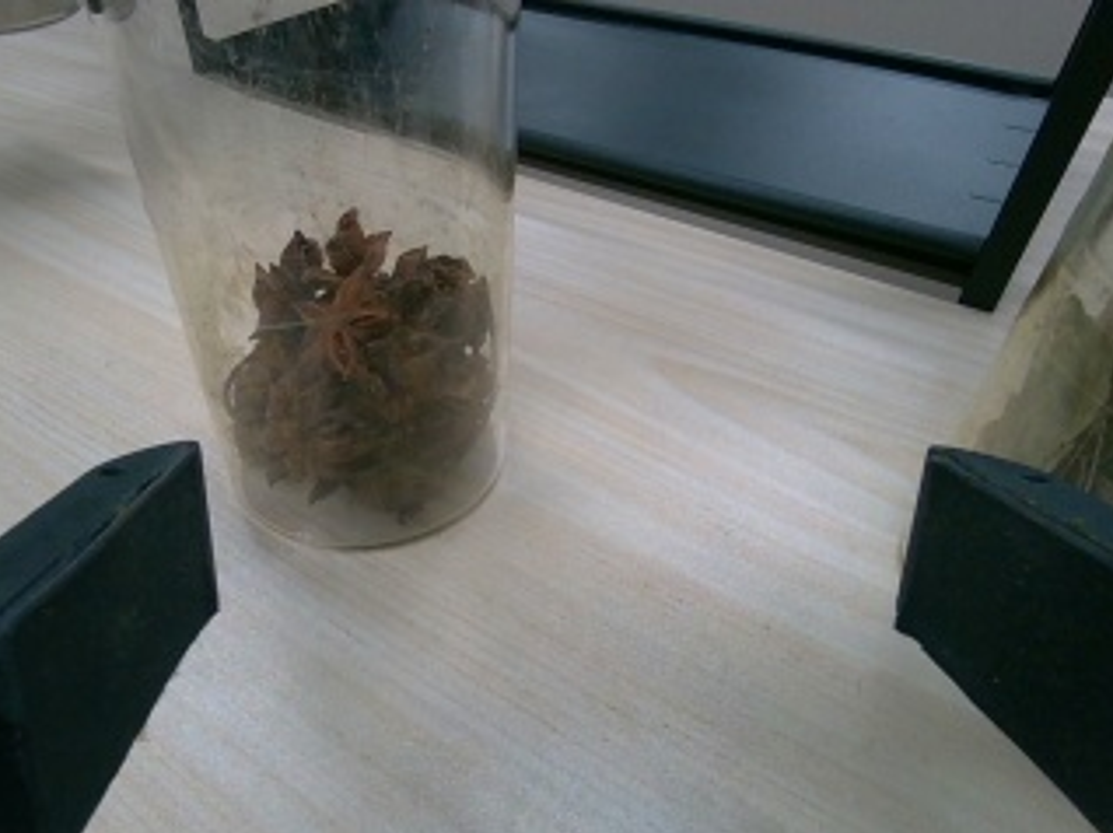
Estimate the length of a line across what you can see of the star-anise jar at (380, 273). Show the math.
Physical size ≈ 5.9 cm
Endpoints: (169, 273), (509, 273)
Size in pixels = 509 - 169 = 340 px
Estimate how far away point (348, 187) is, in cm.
11.3
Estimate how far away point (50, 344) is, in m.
0.215
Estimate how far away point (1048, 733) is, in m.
0.071
